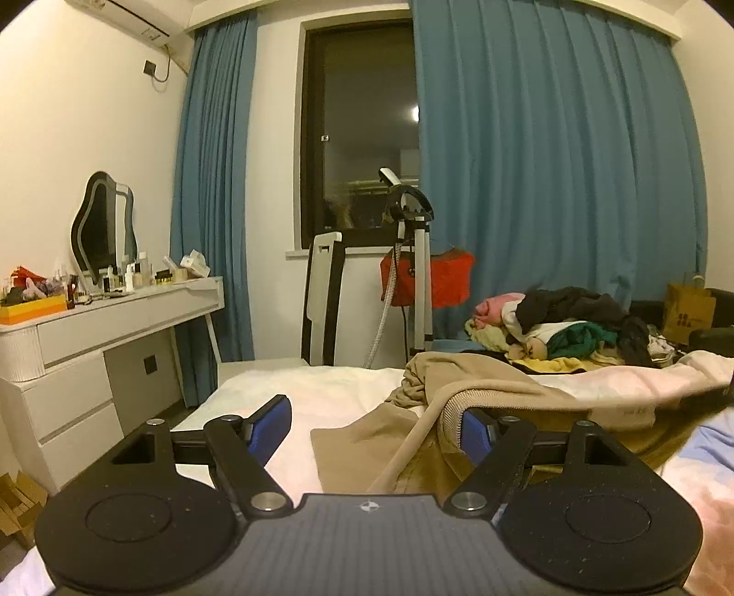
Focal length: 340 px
Give the depth of the spot at column 247, row 78 relative to the camera. (in m) Round it. -> 1.5 m
Guess how far the spot at column 340, row 251 is from the lens. (in m) Round it. -> 1.1 m
Which one is closer to the lens, the spot at column 356, row 408 or the spot at column 389, row 39, in this image? -> the spot at column 356, row 408
